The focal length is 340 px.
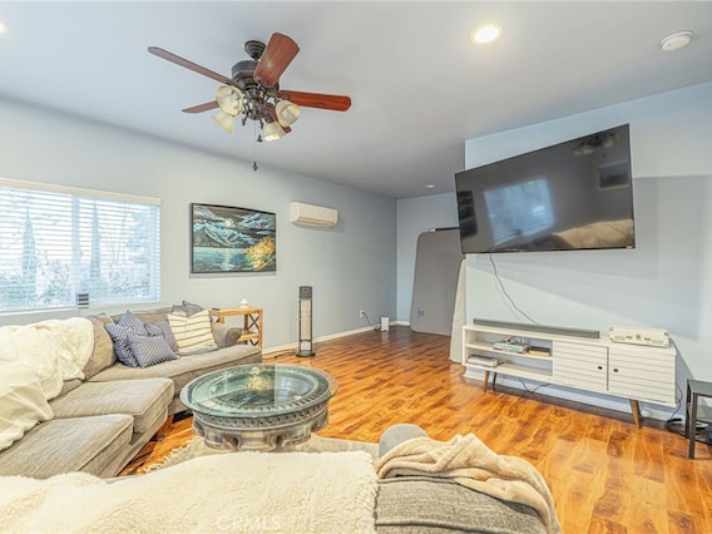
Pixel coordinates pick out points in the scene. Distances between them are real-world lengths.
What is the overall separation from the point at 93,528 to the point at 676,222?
3729 mm

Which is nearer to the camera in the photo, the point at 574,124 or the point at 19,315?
the point at 19,315

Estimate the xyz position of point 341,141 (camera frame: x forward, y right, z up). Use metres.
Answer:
(3.65, -0.16, 1.34)

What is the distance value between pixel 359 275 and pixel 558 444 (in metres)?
4.10

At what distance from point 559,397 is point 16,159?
5.08 m

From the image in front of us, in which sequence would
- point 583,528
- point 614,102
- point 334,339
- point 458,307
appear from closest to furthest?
1. point 583,528
2. point 614,102
3. point 458,307
4. point 334,339

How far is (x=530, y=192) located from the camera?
2.95 meters

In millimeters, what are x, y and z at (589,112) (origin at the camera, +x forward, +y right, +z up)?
(3090, 2024, 1346)

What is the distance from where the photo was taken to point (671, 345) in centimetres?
273

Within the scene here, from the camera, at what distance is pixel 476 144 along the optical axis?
370 centimetres

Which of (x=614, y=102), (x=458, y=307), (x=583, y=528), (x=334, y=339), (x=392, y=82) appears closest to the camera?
(x=583, y=528)

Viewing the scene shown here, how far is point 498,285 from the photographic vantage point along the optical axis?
3.62 m

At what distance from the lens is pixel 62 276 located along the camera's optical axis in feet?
9.62

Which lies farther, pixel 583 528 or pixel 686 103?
pixel 686 103

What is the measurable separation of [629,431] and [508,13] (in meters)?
2.93

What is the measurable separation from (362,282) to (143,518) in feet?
18.7

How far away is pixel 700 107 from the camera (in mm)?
2688

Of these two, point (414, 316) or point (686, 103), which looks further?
point (414, 316)

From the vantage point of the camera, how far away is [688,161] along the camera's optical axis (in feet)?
8.98

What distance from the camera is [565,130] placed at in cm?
321

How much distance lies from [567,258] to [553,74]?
5.20 ft

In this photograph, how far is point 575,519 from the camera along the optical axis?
172 centimetres

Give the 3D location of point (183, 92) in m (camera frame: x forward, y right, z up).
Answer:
(2.57, -1.32, 1.33)
